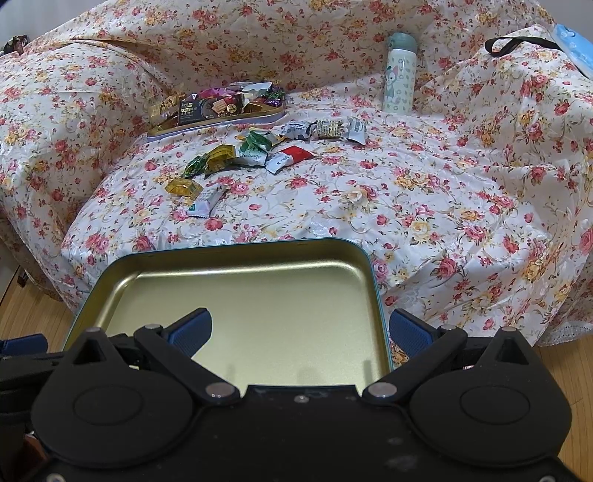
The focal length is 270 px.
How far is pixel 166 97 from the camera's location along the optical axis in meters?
0.584

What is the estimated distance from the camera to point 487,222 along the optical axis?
0.292 metres

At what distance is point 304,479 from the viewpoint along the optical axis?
3.3cm

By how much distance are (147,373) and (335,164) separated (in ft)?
1.241

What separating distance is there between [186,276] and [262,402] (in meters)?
0.270

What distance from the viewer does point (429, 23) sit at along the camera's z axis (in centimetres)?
39.6

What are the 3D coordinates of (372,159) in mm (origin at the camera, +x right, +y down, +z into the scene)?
(105, -125, 396)

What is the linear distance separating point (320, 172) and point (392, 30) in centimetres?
40.0

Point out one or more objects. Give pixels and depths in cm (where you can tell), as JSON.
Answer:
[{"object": "floral cover", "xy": [426, 193], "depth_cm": 34.0}, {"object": "black strap", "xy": [534, 40]}, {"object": "pale green bottle", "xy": [399, 72], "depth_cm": 46.5}]

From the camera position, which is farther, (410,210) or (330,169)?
(330,169)

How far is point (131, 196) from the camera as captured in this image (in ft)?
1.251

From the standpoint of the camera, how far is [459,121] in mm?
448

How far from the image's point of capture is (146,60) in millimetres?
494

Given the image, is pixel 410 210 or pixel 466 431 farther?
pixel 410 210

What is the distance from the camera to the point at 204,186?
37.8 centimetres

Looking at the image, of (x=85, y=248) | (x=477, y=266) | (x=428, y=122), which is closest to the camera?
(x=477, y=266)

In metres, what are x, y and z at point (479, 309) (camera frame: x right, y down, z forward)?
(0.222, 0.083, 0.291)

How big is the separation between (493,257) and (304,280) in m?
0.220
